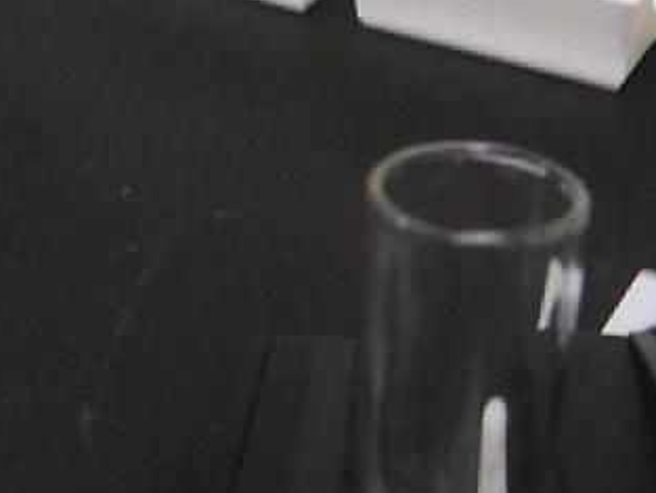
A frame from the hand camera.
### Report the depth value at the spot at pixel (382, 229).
Maybe 0.097m.

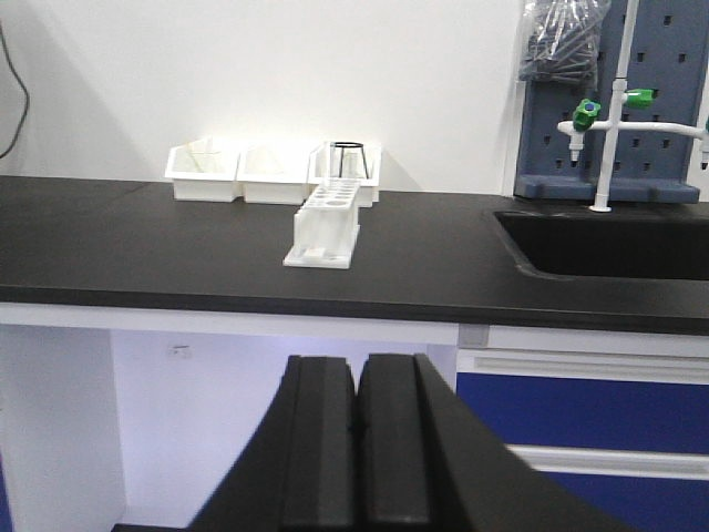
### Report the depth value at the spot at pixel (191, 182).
Maybe 1.220m.

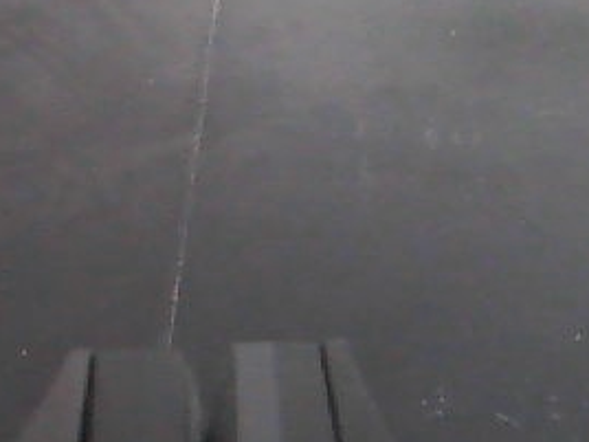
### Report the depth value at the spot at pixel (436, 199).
Maybe 0.425m.

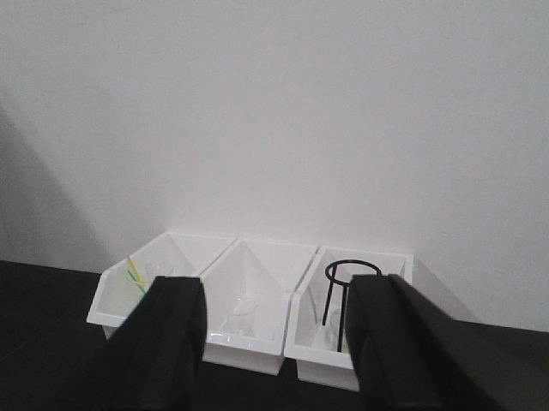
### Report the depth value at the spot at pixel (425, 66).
Maybe 0.629m.

